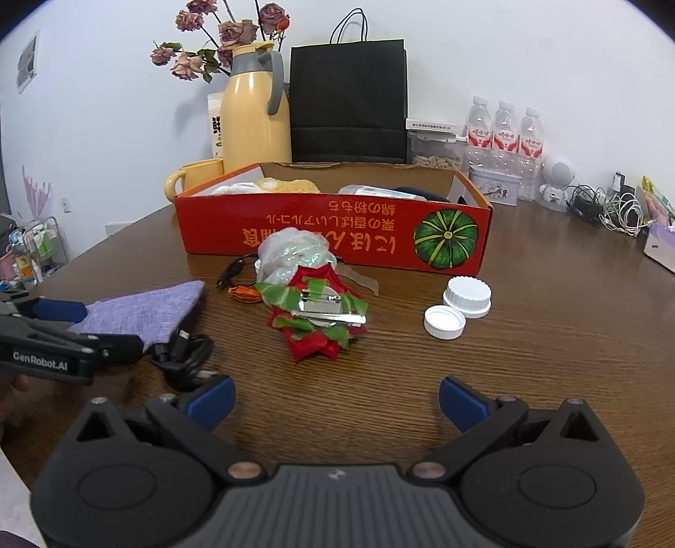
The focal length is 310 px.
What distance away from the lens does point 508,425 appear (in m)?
0.070

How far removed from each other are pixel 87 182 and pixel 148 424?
4.956ft

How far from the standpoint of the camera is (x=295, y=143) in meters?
0.626

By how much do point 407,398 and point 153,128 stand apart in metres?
1.106

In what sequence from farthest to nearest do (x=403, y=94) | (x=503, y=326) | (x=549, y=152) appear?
(x=549, y=152) > (x=403, y=94) > (x=503, y=326)

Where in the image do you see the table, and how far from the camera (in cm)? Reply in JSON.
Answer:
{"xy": [528, 380], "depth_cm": 17.4}

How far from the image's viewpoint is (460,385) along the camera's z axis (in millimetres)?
117

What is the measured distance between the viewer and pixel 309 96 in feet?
1.852

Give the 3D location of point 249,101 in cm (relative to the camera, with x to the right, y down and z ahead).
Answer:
(-16.0, -36.6, 46.3)

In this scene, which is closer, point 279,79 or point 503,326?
point 503,326

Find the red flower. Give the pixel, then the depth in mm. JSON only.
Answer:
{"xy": [317, 316], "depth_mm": 186}

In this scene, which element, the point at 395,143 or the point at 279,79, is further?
the point at 395,143

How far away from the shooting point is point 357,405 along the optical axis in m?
0.166

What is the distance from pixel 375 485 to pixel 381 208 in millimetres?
243

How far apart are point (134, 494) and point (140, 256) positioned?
0.390 m

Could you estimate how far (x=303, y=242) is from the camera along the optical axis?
0.227 metres

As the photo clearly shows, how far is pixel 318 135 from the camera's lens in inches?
23.76

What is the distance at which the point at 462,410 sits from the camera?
10.9cm

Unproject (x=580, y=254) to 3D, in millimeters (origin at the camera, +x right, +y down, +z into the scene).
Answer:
(355, -73, 356)
